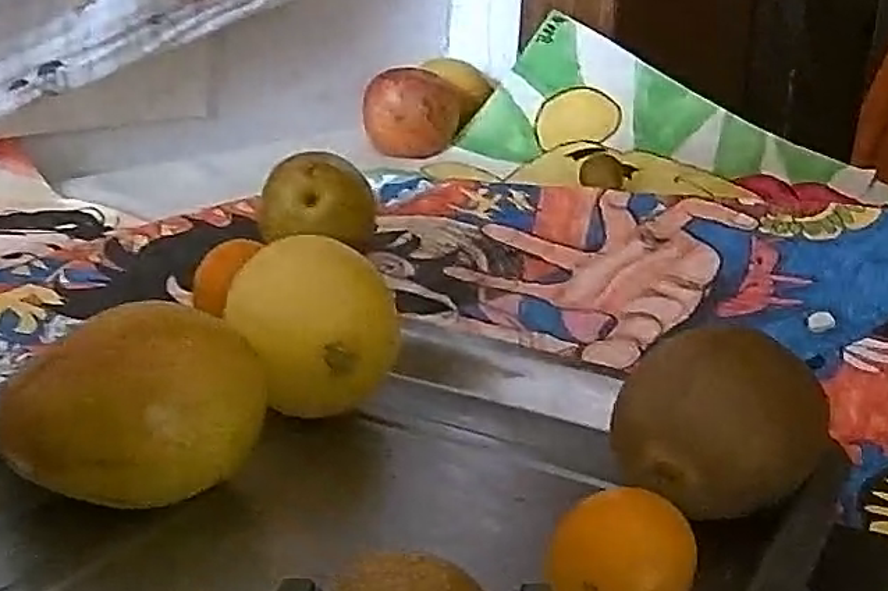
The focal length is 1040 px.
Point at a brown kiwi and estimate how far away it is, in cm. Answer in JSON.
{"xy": [718, 422], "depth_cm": 25.3}
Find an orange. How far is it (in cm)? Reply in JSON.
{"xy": [625, 554], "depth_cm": 21.5}
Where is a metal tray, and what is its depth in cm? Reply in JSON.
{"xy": [478, 441], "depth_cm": 31.1}
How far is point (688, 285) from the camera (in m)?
0.416
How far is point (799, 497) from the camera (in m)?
0.256
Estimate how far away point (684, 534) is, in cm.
21.8
